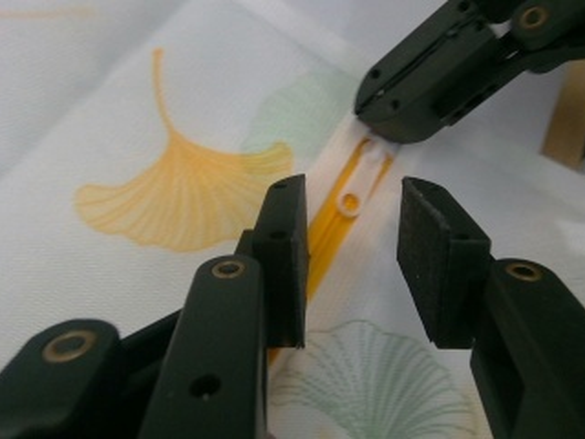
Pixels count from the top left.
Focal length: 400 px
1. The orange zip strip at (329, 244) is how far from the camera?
11.2 cm
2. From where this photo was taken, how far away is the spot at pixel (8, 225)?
9.8 cm
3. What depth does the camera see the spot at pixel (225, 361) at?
5.0 cm
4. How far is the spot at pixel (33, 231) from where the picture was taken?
9.8 cm
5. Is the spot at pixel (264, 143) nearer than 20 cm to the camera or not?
Yes
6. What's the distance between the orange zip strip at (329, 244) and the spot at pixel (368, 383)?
3.8 cm
